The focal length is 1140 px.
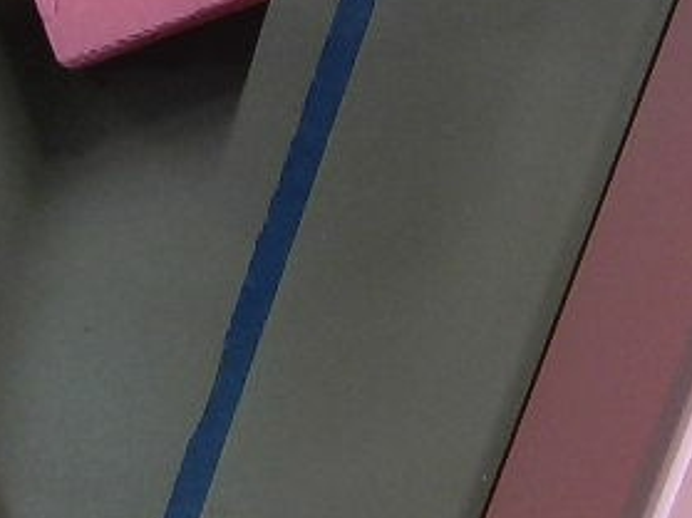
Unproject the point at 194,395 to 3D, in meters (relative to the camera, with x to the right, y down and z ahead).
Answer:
(-0.044, 0.039, 0.334)

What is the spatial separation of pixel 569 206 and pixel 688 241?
0.07 meters

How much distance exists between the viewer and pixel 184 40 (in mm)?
318

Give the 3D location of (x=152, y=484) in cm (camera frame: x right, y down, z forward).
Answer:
(-5.6, 6.5, 33.6)

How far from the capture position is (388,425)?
344mm

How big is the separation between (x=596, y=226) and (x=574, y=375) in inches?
1.86

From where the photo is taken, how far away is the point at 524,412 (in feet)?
1.15

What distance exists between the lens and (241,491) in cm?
34.0

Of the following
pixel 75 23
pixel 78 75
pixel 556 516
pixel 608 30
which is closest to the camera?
pixel 75 23

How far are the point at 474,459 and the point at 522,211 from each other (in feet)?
0.24

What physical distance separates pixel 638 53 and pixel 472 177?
0.06m

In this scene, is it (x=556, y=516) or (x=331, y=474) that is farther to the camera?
(x=331, y=474)

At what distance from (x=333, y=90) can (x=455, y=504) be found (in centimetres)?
12.6

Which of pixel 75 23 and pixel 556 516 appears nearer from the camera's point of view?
pixel 75 23

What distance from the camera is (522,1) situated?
1.085ft

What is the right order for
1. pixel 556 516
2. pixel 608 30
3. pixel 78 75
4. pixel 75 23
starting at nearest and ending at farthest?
pixel 75 23
pixel 556 516
pixel 78 75
pixel 608 30

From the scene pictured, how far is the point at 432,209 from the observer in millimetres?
336

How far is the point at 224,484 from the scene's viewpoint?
0.34m

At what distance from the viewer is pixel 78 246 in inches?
12.69

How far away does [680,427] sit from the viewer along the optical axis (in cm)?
24.6

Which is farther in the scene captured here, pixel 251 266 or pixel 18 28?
pixel 251 266

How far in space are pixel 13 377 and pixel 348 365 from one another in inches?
3.81

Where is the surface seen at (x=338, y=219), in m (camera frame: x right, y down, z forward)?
(-0.002, -0.011, 0.332)
